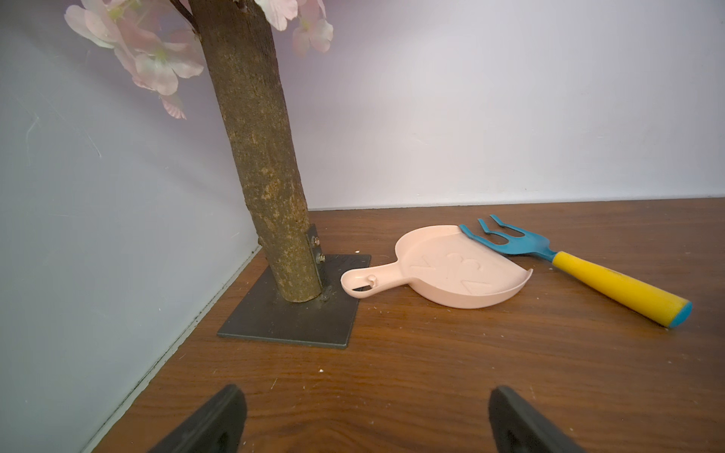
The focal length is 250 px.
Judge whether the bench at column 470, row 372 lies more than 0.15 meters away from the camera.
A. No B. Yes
B

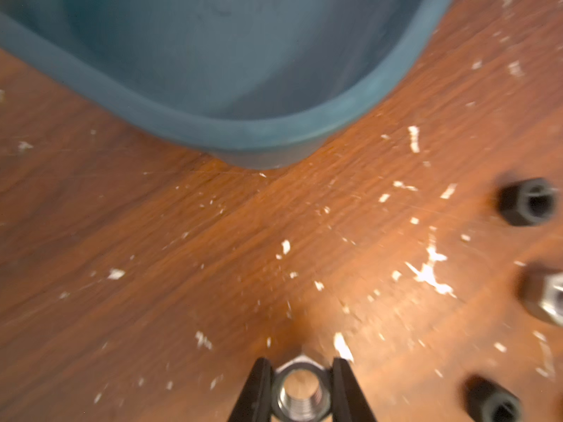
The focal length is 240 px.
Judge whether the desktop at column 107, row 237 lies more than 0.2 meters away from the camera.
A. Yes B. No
B

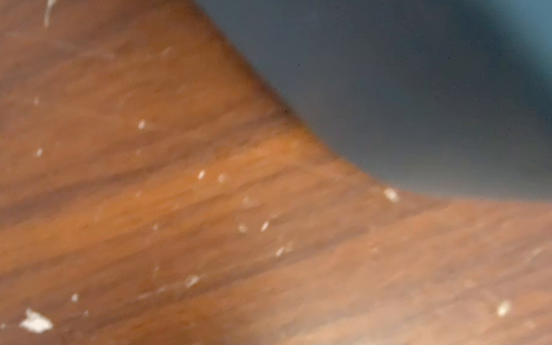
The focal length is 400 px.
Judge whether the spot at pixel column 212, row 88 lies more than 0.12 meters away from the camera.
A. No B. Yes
A

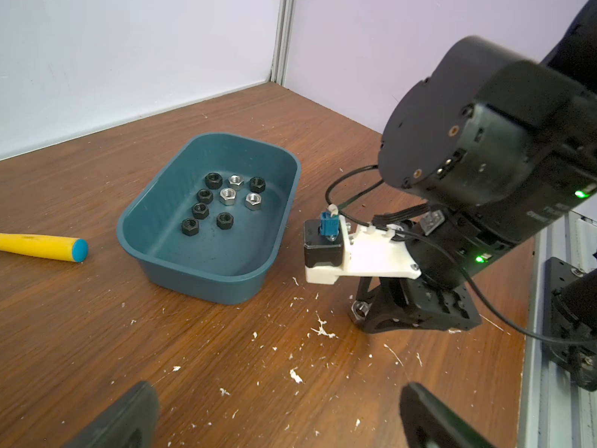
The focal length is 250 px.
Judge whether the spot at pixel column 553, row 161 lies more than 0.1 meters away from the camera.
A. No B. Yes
B

